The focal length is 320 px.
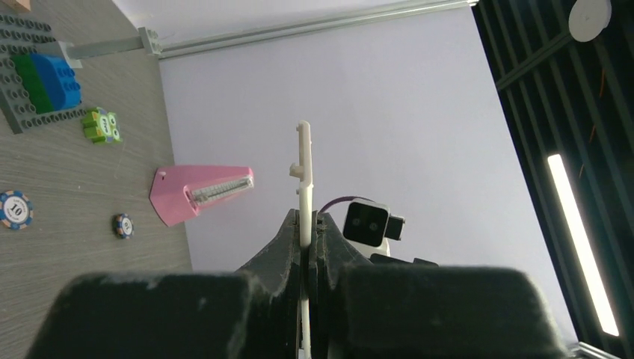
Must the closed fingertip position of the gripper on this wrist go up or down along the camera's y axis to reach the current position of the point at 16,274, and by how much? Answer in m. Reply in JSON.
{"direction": "down", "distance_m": 0.074}

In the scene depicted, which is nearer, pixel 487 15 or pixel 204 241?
pixel 204 241

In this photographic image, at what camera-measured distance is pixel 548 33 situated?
216.4cm

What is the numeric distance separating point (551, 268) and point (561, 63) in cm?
188.2

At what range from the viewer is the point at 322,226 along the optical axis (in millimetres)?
123

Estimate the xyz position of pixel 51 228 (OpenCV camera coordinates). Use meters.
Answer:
(-0.307, 0.056, 0.369)

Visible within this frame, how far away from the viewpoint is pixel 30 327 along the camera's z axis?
317 mm

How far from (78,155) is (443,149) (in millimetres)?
829

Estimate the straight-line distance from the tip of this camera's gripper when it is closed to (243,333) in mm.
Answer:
116

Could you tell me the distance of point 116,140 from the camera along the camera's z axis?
1.708 ft

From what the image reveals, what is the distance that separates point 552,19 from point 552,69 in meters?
0.35

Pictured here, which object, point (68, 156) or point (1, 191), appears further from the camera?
point (68, 156)

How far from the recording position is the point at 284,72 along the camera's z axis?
0.91 m

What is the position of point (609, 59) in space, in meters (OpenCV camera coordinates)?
(1.629, -0.672, 1.781)

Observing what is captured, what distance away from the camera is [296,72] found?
3.000 feet

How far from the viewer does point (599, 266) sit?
2.05 meters

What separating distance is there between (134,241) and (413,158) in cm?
69.6

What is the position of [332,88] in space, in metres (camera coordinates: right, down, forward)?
(0.043, -0.259, 0.913)

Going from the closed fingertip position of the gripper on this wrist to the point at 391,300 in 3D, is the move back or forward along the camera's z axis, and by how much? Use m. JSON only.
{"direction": "back", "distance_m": 0.114}

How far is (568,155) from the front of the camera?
2.16 metres

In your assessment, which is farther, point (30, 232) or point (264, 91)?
point (264, 91)

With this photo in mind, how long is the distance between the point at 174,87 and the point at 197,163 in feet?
0.74

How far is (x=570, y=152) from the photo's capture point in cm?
215.7

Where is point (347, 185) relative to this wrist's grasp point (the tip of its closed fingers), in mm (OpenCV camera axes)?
(85, -3, 724)

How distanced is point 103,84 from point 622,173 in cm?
255.8

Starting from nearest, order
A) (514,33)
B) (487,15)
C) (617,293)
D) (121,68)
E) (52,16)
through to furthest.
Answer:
(52,16) → (121,68) → (617,293) → (514,33) → (487,15)

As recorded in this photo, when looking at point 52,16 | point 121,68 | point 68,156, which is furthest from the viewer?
point 121,68
